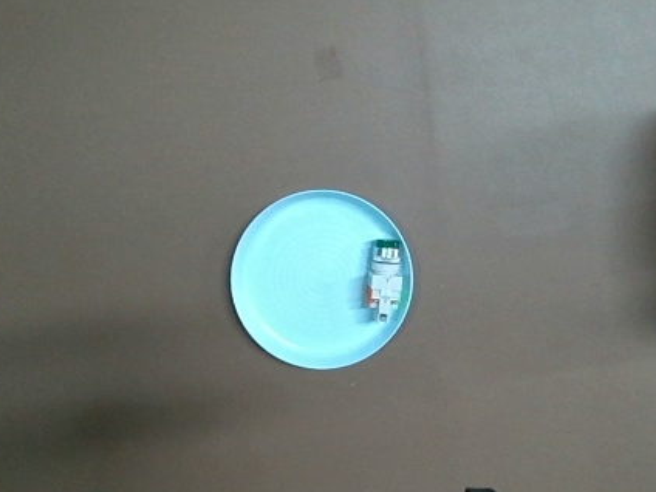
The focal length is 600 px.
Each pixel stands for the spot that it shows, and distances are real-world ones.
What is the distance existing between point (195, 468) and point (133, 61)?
16.95 inches

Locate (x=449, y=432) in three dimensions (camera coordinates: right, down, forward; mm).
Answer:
(133, 204, 644)

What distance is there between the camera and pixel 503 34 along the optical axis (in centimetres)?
59.9

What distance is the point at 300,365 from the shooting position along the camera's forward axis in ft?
2.038

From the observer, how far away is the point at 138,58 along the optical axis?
23.53 inches

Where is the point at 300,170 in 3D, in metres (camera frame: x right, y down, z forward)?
(-0.027, -0.075, 0.612)

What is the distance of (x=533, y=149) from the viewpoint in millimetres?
611

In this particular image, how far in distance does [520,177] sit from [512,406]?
245mm

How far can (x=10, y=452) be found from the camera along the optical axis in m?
0.641

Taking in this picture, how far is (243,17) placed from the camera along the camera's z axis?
595mm

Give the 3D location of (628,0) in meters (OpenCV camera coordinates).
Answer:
(0.295, -0.240, 0.597)

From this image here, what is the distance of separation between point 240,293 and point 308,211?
109 mm

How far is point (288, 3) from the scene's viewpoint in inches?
23.37

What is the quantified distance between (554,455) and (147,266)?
0.486 meters

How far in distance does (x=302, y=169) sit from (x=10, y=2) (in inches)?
12.81

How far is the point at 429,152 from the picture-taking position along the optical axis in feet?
2.005

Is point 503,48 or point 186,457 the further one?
point 186,457

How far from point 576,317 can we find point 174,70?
0.485 metres

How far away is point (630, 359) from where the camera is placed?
0.637 metres
